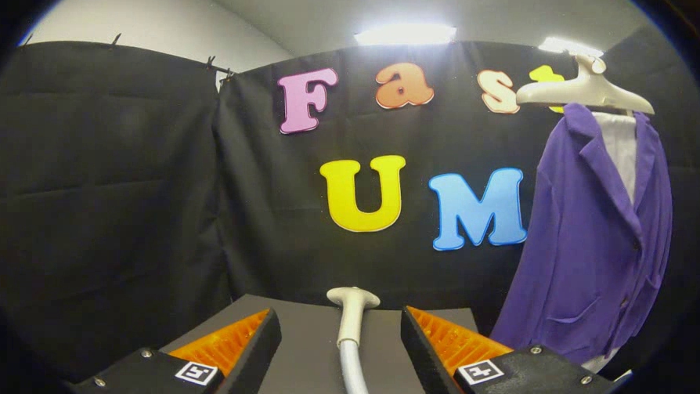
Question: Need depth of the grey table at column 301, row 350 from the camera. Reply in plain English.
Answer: The z-distance from the camera to the grey table at column 301, row 350 is 36.4 centimeters.

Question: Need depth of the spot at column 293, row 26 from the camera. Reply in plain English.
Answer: The z-distance from the camera to the spot at column 293, row 26 is 206.7 centimeters.

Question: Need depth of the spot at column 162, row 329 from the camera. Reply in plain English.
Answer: The z-distance from the camera to the spot at column 162, row 329 is 64.9 centimeters.

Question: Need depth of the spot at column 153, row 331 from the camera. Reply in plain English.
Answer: The z-distance from the camera to the spot at column 153, row 331 is 60.6 centimeters.

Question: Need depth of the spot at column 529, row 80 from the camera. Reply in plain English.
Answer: The z-distance from the camera to the spot at column 529, row 80 is 79.4 centimeters.

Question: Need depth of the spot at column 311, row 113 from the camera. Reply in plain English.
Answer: The z-distance from the camera to the spot at column 311, row 113 is 102.7 centimeters.

